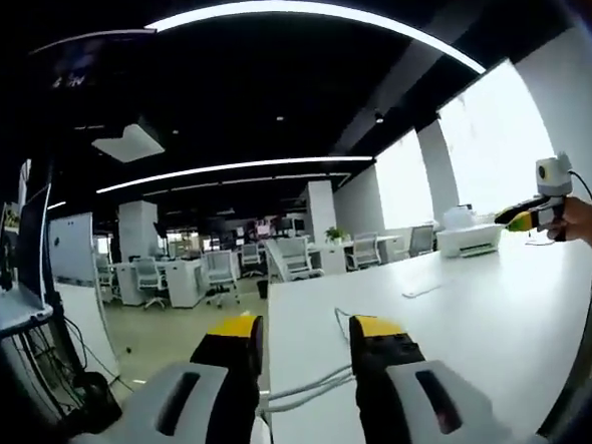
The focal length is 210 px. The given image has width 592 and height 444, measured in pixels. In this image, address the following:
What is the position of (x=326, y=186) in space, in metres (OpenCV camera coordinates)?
(0.858, -0.986, 5.833)

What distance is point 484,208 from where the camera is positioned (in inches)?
79.72

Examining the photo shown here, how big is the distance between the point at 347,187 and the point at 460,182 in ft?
13.128

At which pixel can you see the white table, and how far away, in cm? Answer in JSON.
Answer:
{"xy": [469, 310], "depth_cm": 35.7}

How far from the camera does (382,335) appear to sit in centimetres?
8.3

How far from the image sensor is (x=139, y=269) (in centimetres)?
275.0

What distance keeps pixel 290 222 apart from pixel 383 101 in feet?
12.222

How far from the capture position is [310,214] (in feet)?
18.569

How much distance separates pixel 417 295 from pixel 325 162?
15.760 ft

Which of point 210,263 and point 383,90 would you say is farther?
point 210,263

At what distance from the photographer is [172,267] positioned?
2.908 m

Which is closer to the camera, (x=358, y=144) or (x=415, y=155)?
(x=415, y=155)

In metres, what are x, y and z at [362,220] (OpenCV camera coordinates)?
(1.875, -0.026, 5.735)

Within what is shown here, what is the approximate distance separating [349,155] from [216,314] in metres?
4.168

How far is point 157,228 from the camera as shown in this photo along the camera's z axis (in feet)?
12.482

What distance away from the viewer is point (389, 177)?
4.346 m

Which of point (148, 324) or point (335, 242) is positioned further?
point (335, 242)

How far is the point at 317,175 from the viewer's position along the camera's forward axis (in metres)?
5.537
